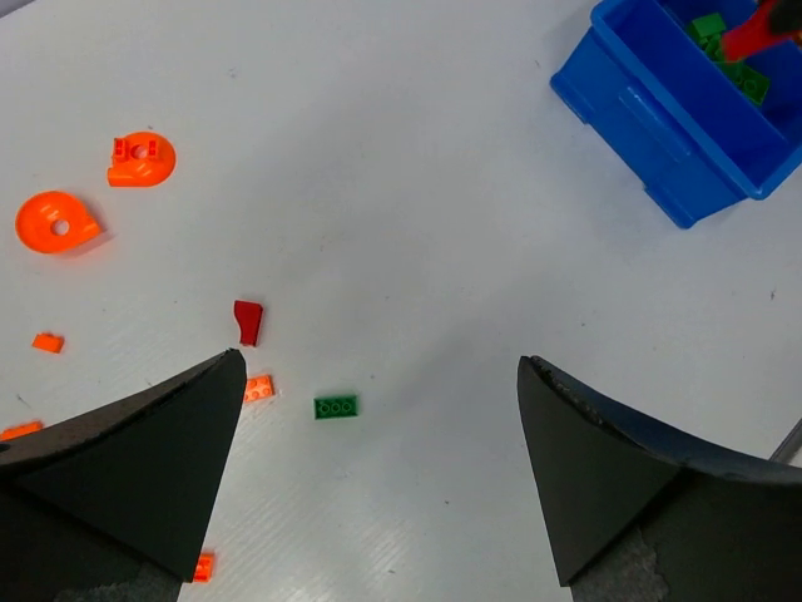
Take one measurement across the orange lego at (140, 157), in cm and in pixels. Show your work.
Real size ≈ 4.4 cm
Edge pixels: (140, 132), (140, 186)
Apparent size = 186 - 132 = 54 px
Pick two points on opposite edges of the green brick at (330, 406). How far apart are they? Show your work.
Real size ≈ 3.2 cm
Edge pixels: (314, 408), (358, 405)
Apparent size = √((358 - 314)² + (408 - 405)²) = 44 px
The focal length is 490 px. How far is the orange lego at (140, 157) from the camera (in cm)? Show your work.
Distance = focal length × real size / apparent size = 490 × 4.4 / 54 = 39.9 cm
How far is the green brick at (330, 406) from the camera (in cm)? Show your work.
Distance = focal length × real size / apparent size = 490 × 3.2 / 44 = 35.6 cm
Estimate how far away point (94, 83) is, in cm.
39.4
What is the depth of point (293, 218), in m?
0.397
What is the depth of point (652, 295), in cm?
43.3
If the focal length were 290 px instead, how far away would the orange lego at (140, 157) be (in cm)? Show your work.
Distance = focal length × real size / apparent size = 290 × 4.4 / 54 = 23.6 cm
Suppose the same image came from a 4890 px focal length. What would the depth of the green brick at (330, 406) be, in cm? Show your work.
Distance = focal length × real size / apparent size = 4890 × 3.2 / 44 = 355.6 cm
